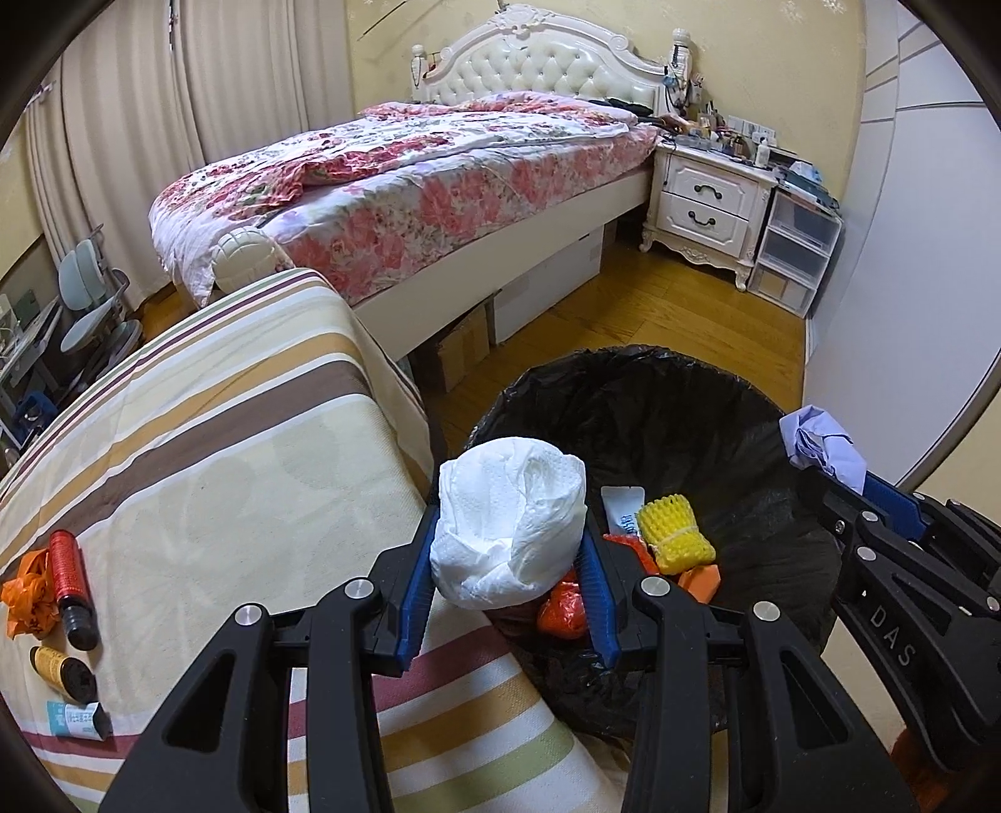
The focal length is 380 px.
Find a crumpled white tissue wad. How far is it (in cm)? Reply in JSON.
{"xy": [510, 518], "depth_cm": 9.4}
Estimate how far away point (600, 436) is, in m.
0.331
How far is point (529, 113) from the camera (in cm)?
125.3
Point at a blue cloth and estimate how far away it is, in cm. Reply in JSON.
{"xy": [822, 444], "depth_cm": 12.6}
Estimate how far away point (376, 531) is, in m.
0.131
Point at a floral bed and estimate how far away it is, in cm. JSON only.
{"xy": [406, 169], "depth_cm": 57.9}
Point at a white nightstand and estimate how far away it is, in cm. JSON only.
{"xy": [706, 201], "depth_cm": 125.8}
